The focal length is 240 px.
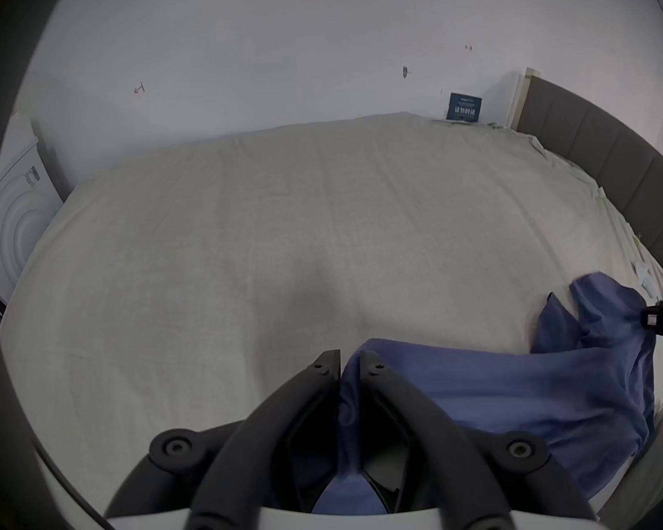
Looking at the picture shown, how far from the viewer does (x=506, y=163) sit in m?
0.501

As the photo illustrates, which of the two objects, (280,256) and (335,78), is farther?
(335,78)

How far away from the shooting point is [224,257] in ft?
1.055

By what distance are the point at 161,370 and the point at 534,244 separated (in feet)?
1.967

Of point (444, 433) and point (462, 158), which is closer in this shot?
point (444, 433)

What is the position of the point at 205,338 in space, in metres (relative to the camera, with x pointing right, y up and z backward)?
(-0.149, -0.088, -0.248)

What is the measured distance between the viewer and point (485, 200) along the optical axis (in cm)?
39.4

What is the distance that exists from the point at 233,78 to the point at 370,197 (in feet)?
2.195

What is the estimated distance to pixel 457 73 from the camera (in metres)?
0.633

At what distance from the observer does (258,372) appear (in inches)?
8.97

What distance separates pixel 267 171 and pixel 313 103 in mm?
438

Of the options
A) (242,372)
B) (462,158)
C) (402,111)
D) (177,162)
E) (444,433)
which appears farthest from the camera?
(402,111)

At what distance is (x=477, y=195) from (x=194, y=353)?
21.35 inches

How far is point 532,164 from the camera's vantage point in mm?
505

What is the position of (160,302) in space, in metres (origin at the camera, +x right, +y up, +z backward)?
(-0.241, -0.056, -0.275)

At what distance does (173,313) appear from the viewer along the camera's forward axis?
26.6 cm

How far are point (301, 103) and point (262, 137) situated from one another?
22.8 cm

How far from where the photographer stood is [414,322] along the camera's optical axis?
0.848ft

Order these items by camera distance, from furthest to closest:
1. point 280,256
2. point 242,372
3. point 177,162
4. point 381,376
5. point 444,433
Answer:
1. point 177,162
2. point 280,256
3. point 242,372
4. point 381,376
5. point 444,433

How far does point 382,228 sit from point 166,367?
1.159 feet

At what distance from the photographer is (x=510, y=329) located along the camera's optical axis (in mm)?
241

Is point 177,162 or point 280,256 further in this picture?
point 177,162

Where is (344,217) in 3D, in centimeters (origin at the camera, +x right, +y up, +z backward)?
(2.0, 7.5, -36.9)
